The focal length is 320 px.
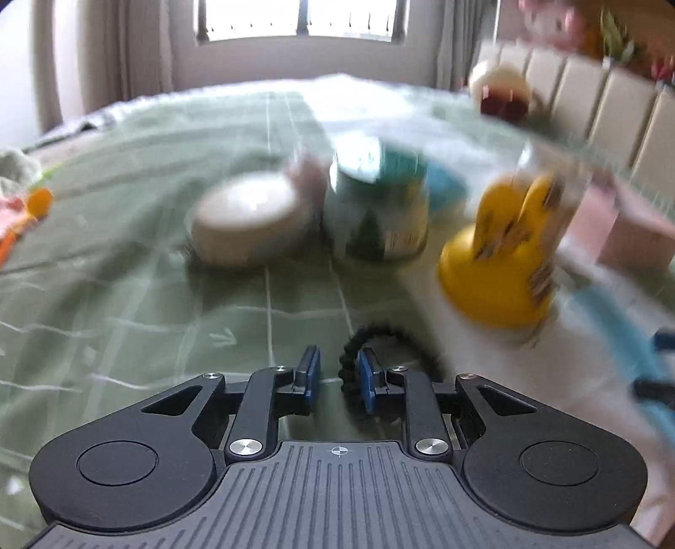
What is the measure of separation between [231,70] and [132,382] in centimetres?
210.8

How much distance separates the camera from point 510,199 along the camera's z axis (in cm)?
16.9

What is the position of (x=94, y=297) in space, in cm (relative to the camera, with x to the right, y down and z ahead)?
(-17.9, 1.3, 17.8)

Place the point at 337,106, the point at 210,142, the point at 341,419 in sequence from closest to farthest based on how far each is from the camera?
1. the point at 341,419
2. the point at 210,142
3. the point at 337,106

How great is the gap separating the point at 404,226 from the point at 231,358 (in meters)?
0.137

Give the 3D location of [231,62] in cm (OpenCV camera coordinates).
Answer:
(-69.0, -138.1, 157.1)

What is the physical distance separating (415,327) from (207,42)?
2162mm

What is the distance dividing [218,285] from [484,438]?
184mm

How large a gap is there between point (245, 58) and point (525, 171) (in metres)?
2.021

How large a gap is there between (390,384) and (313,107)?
0.701 m

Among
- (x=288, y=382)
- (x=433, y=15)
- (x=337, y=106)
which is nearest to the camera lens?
(x=288, y=382)

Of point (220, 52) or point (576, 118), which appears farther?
point (220, 52)

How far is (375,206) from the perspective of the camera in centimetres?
20.2

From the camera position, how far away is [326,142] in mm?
447

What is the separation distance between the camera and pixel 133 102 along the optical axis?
0.854 metres

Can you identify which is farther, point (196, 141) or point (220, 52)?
point (220, 52)

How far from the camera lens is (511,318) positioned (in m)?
0.192

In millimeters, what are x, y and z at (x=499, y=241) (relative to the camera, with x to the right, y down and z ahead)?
(100, -24, 181)

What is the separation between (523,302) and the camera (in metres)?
0.187

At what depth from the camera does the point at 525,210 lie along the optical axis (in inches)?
6.82

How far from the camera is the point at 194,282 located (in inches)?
7.95

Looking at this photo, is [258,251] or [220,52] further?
[220,52]

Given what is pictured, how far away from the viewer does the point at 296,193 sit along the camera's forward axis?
23.0 cm
